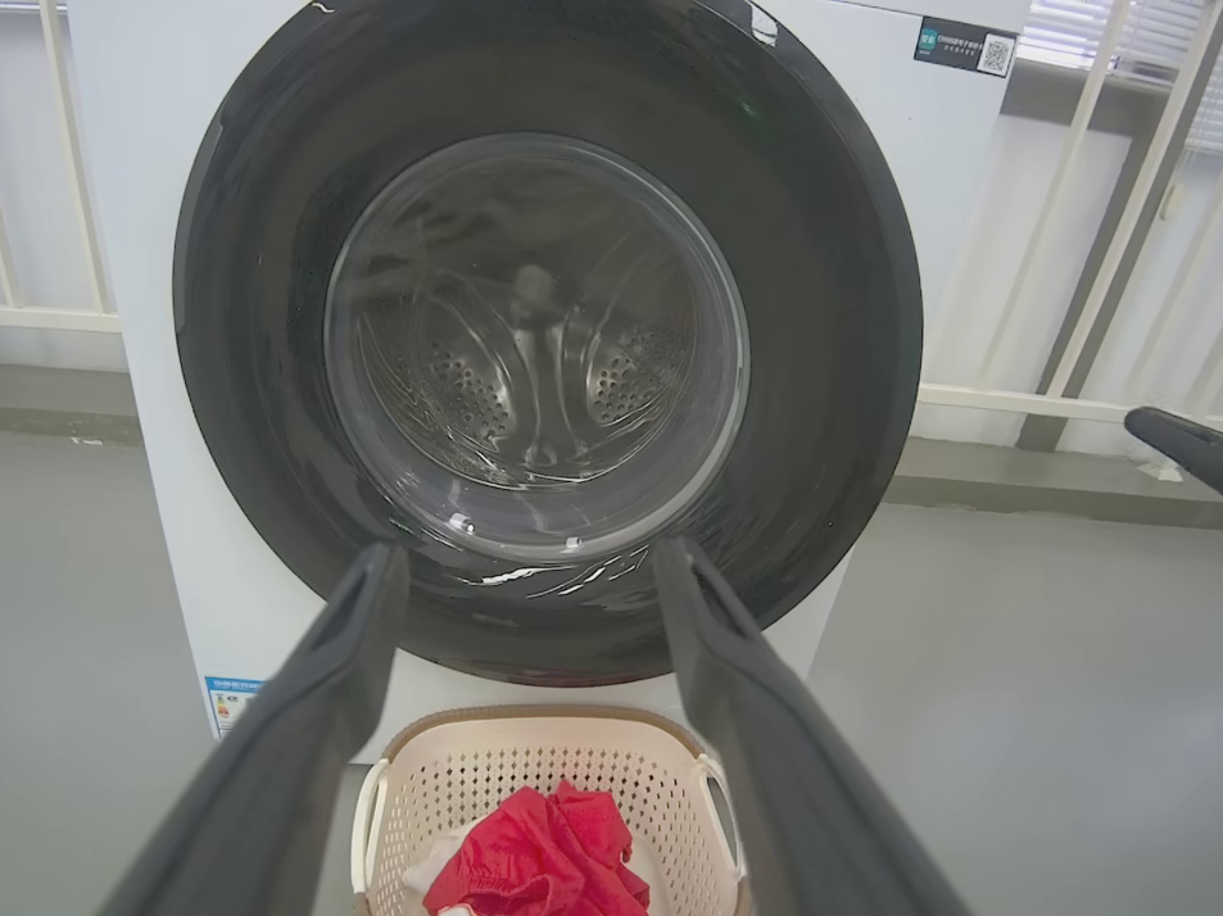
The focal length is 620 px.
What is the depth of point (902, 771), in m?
0.70
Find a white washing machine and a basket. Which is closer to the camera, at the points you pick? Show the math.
White washing machine: at (528, 239), depth ≈ 44.5 cm
Basket: at (458, 761), depth ≈ 57.2 cm
Compare the depths: 44.5 < 57.2
Closer: white washing machine
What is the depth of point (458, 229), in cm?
43.9
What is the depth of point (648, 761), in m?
0.58
